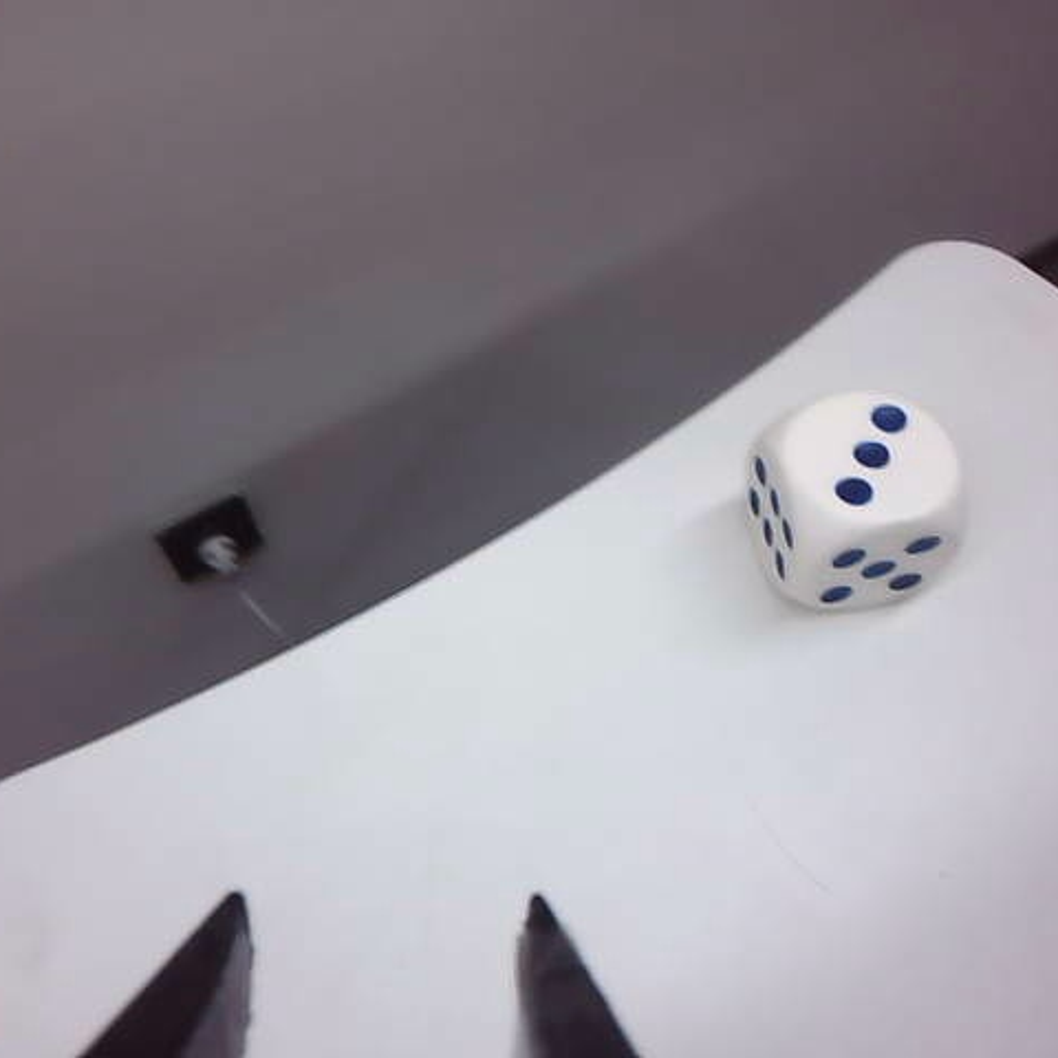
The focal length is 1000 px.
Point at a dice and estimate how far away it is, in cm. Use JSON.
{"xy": [851, 505], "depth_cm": 45.4}
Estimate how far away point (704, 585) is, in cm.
53.1
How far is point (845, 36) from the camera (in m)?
0.964
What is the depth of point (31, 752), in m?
1.037
